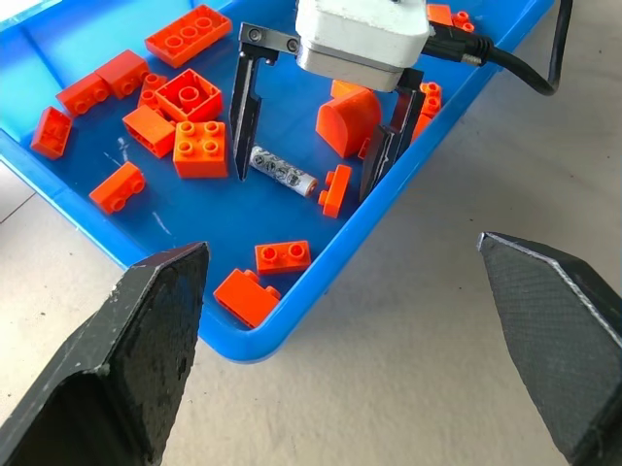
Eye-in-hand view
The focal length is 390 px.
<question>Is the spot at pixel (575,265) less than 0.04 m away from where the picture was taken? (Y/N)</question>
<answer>N</answer>
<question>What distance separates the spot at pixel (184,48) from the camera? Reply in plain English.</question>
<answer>0.270 m.</answer>
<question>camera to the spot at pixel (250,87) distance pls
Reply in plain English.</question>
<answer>That's 0.193 m.</answer>
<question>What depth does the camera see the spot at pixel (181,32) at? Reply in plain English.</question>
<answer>I'd say 0.271 m.</answer>
